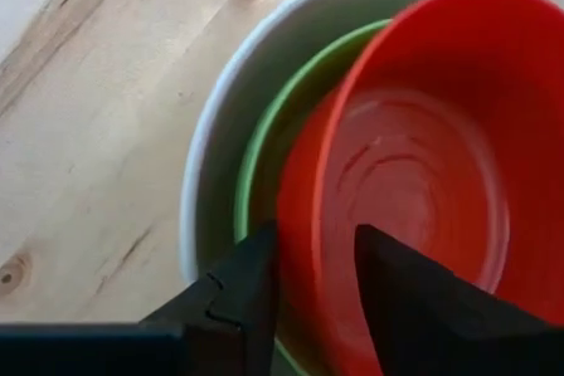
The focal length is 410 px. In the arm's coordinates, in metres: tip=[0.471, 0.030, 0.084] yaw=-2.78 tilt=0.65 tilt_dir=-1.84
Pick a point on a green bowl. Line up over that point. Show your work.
Green bowl: at (257, 159)
Going straight down, the gripper lands at: (240, 239)
Error right in the picture: about -0.014 m (measured parallel to the ground, though from here the point appears right of the landing spot)
Error up in the picture: about 0.023 m
Picture right, in the arm's axes = (cos(yaw), sin(yaw)) = (cos(-2.78), sin(-2.78)) = (-0.935, -0.354)
Picture up, in the arm's axes = (-sin(yaw), cos(yaw)) = (0.354, -0.935)
Move = error right * picture right + error up * picture up = -0.014 * (-0.935, -0.354) + 0.023 * (0.354, -0.935) = (0.021, -0.017) m
Target = tip + move = (0.471, 0.030) + (0.021, -0.017) = (0.492, 0.013) m
Distance to move = sqrt(0.021^2 + (-0.017)^2) = 0.027 m
Lined up already (within 0.02 m)? 0.027 >= 0.02, so no
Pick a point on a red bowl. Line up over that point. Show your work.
Red bowl: at (466, 165)
Going straight down, the gripper lands at: (240, 239)
Error right in the picture: about 0.071 m
Error up in the picture: about 0.028 m
Picture right, in the arm's axes = (cos(yaw), sin(yaw)) = (cos(-2.78), sin(-2.78)) = (-0.935, -0.354)
Picture up, in the arm's axes = (-sin(yaw), cos(yaw)) = (0.354, -0.935)
Move = error right * picture right + error up * picture up = 0.071 * (-0.935, -0.354) + 0.028 * (0.354, -0.935) = (-0.056, -0.051) m
Target = tip + move = (0.471, 0.030) + (-0.056, -0.051) = (0.415, -0.021) m
Distance to move = sqrt((-0.056)^2 + (-0.051)^2) = 0.076 m
Lined up already (within 0.02 m)? 0.076 >= 0.02, so no
